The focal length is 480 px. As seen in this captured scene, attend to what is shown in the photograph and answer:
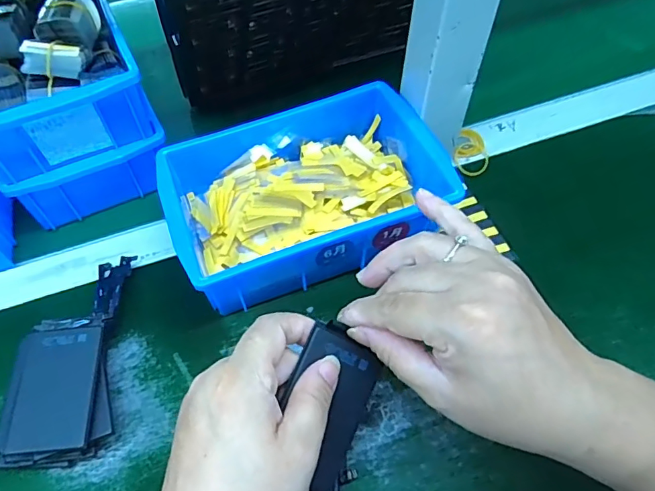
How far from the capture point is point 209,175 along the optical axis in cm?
40.4

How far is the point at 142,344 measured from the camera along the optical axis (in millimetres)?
339

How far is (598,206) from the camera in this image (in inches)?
16.59

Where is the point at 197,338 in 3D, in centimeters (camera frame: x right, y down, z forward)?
(-9.5, 6.8, 34.2)

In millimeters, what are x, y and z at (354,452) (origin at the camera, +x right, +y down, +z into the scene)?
(16, 129, 299)

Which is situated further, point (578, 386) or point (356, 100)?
point (356, 100)

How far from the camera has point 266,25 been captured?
0.372m

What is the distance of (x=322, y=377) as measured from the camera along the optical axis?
0.236m

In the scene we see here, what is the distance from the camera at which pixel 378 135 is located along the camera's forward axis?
1.384 feet

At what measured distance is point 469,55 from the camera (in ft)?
1.109

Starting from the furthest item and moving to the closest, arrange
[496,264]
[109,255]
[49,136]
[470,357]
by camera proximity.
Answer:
[109,255], [49,136], [496,264], [470,357]

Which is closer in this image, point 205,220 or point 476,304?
point 476,304

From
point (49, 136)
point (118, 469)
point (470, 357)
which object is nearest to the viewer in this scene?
point (470, 357)

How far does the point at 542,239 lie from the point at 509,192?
0.048 metres

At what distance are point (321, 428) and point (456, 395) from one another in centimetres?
6.2

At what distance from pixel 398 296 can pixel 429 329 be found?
2.4 centimetres

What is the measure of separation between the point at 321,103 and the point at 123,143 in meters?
0.167

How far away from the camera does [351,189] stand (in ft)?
1.238

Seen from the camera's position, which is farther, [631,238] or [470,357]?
[631,238]

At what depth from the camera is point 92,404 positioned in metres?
0.280

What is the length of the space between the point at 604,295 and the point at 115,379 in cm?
36.2

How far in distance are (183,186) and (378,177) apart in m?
0.163

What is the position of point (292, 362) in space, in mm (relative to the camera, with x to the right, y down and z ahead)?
(-18, 60, 244)
